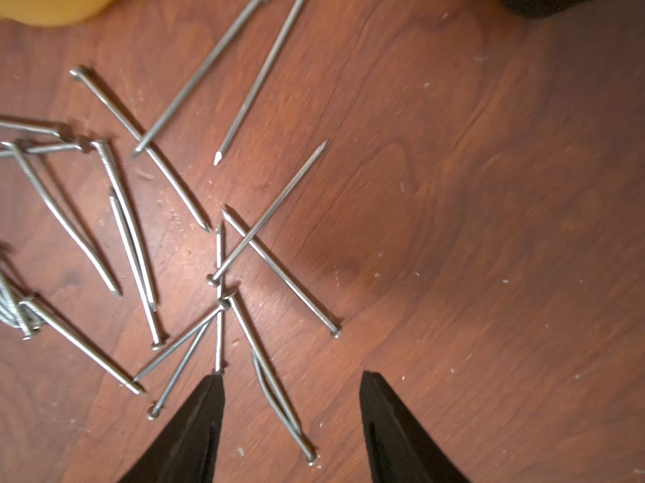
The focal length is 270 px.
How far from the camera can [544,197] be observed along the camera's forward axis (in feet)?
0.389

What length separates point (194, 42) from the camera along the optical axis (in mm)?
93

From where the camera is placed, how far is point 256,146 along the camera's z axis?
10.5cm

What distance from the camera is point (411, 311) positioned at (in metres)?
0.132

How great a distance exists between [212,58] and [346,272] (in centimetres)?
9.5

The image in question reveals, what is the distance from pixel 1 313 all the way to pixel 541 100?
0.836 ft

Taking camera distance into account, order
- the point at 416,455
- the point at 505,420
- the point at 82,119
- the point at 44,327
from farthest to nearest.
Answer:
the point at 505,420 > the point at 44,327 > the point at 82,119 > the point at 416,455

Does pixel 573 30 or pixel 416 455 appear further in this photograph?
pixel 573 30

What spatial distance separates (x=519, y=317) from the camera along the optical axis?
0.446 feet

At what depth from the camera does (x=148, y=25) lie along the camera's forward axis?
9.1 centimetres

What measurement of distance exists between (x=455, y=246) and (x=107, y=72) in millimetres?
154

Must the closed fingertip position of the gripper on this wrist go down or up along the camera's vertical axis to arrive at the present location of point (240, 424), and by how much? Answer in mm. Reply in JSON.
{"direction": "down", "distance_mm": 47}

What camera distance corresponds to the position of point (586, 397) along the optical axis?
0.153 m

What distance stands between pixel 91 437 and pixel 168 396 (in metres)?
0.062

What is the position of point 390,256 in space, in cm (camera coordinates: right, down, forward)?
(2.9, 0.6, 12.3)

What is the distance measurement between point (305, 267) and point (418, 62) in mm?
85

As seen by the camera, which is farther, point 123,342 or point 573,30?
point 123,342

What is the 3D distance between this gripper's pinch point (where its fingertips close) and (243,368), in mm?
54

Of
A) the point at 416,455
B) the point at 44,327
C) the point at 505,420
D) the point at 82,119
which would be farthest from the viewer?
the point at 505,420

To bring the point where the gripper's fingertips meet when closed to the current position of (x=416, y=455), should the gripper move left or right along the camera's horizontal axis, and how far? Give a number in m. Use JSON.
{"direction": "right", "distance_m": 0.031}

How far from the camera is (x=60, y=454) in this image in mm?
153

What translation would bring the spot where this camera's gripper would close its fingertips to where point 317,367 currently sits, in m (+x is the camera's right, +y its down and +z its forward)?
(0.007, 0.010, 0.044)

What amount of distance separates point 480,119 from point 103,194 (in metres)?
0.155

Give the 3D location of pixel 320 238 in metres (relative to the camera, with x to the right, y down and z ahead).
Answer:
(-0.002, -0.002, 0.118)

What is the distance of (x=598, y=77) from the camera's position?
0.106 m

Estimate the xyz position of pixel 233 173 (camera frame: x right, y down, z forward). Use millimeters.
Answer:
(-37, -26, 108)

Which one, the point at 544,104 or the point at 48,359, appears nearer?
the point at 544,104
